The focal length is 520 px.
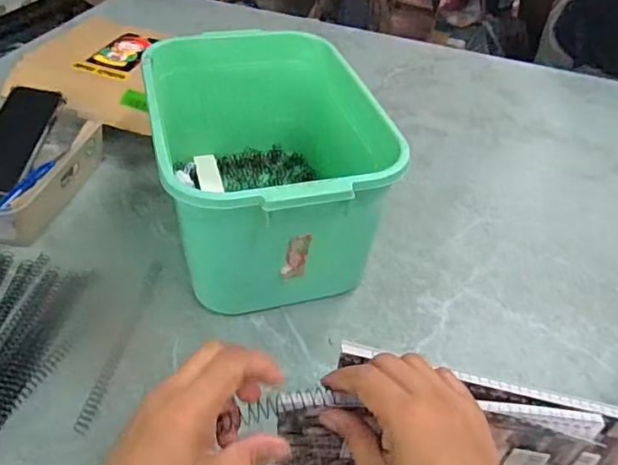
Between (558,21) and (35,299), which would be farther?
(558,21)

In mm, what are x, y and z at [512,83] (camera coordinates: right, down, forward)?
(407, -298, 1049)

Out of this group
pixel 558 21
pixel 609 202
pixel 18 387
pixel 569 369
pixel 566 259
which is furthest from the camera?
pixel 558 21

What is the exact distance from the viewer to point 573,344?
0.594 m

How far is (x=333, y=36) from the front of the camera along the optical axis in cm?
117.8

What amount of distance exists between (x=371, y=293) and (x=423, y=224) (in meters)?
0.152

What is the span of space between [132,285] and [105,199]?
172 millimetres

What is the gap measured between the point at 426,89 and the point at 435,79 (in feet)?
0.145

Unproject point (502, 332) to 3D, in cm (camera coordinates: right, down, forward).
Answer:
(22.0, 11.4, 59.8)

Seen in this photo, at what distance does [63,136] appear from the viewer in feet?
2.559

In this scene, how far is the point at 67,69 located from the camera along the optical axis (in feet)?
2.695

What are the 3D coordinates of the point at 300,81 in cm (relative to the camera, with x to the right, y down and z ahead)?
(-1.3, -21.4, 74.2)

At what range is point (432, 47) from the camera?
1194 millimetres

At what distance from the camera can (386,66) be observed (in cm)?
106.6

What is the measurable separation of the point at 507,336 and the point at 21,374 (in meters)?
0.513

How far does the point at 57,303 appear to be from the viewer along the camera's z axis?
57.2 centimetres

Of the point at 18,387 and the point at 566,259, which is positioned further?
the point at 566,259

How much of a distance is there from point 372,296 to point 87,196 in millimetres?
410

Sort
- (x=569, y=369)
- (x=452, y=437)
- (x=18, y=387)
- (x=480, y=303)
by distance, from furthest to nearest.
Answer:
(x=480, y=303)
(x=569, y=369)
(x=18, y=387)
(x=452, y=437)

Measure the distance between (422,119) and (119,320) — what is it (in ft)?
2.061

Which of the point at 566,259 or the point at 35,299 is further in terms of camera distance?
the point at 566,259

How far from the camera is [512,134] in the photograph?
36.58 inches

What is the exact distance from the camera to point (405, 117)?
3.089ft
